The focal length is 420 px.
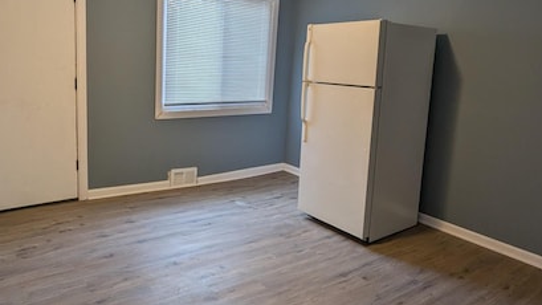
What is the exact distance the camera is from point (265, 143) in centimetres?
490

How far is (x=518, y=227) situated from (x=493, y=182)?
1.14 ft

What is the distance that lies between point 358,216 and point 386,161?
1.54 ft

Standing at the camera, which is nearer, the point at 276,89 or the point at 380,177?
the point at 380,177

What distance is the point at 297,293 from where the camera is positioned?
2528mm

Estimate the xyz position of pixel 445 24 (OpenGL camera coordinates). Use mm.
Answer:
(1409, 1041, -3421)

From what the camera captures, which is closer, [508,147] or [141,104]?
[508,147]

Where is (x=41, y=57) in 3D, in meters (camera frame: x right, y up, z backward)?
(-1.84, 0.76, -3.19)

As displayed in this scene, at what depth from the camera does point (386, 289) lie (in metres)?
2.66

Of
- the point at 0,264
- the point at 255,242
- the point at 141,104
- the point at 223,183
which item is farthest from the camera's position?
the point at 223,183

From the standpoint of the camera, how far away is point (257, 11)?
4.46m

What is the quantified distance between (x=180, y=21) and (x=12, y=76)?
5.05 feet

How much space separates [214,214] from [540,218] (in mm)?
2417

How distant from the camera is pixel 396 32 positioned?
9.92ft

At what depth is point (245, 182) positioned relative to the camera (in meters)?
4.61

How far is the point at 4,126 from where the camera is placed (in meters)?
3.14

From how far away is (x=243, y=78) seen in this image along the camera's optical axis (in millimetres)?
4516

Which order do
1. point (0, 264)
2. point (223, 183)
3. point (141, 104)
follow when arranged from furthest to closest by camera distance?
1. point (223, 183)
2. point (141, 104)
3. point (0, 264)

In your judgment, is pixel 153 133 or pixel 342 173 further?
pixel 153 133

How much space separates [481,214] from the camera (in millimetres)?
3389

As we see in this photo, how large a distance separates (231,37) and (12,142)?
2270 mm

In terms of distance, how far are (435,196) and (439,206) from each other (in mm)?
80

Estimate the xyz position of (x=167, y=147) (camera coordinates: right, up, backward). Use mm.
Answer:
(-1029, 49, -4089)
